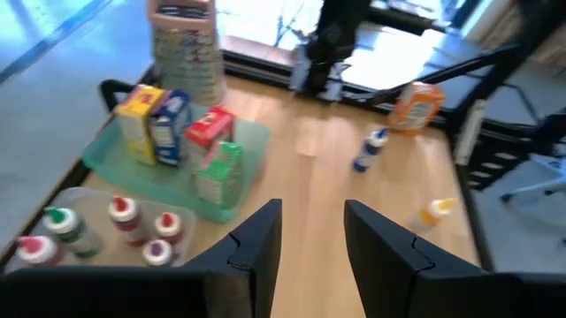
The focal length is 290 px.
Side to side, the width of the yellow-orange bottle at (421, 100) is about 0.122m.
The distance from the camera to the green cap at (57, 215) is 0.335m.
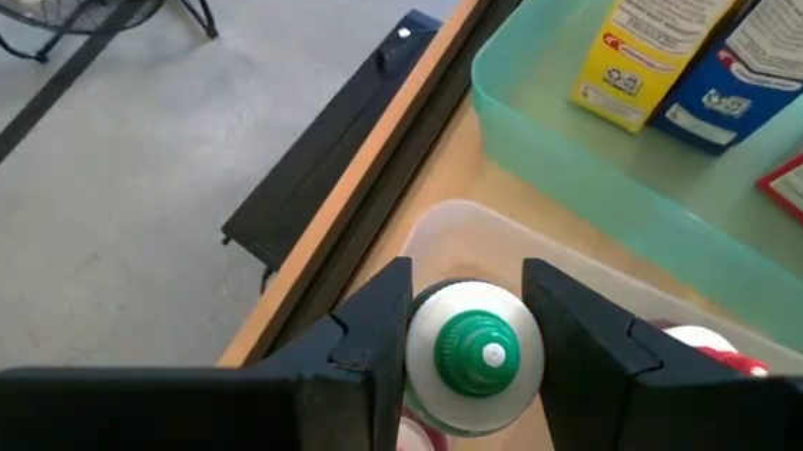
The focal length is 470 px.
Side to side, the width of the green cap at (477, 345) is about 0.015m.
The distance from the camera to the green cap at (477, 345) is 0.080m.
